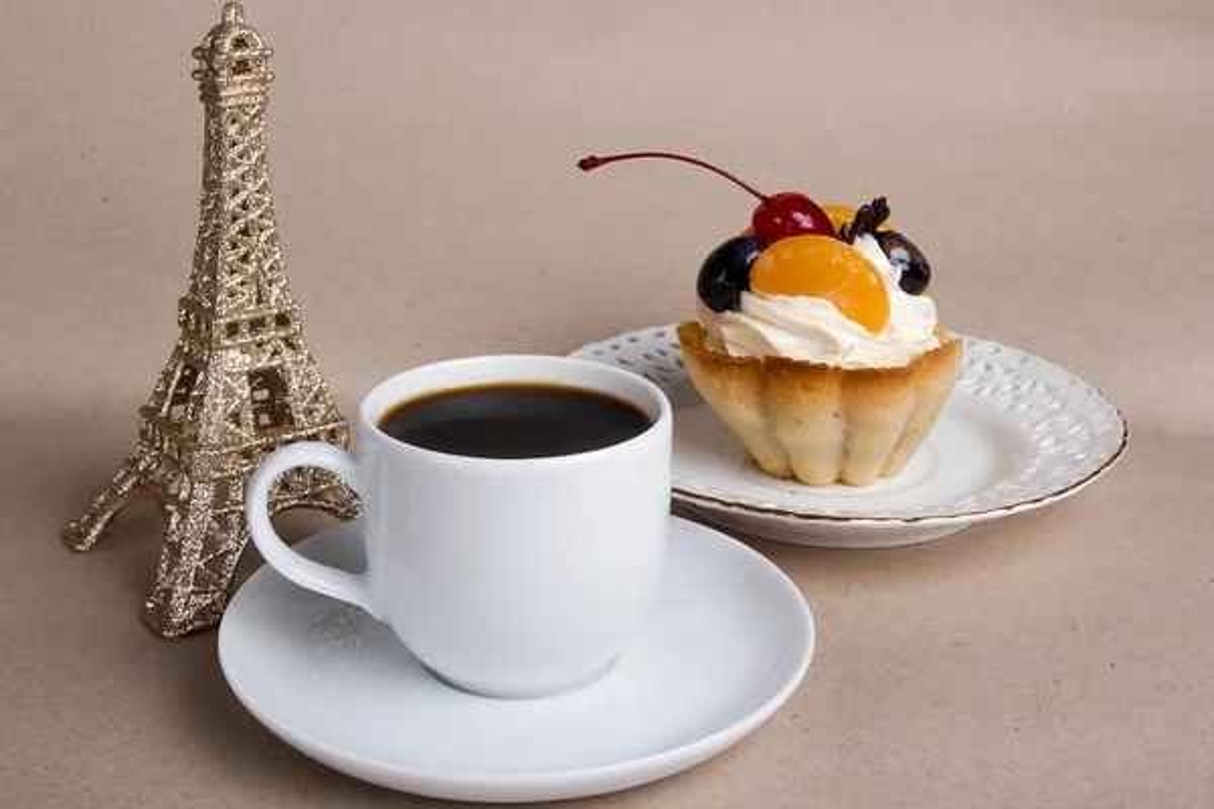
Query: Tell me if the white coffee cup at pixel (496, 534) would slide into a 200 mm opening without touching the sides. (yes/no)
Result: Yes.
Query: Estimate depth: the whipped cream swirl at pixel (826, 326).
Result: 70.0 cm.
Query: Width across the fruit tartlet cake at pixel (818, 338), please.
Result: 7.3 cm.
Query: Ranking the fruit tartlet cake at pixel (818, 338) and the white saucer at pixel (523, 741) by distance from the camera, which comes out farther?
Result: The fruit tartlet cake.
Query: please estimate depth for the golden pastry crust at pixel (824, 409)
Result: 70.9 cm.
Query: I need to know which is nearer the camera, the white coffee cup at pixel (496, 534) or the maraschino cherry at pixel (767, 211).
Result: The white coffee cup.
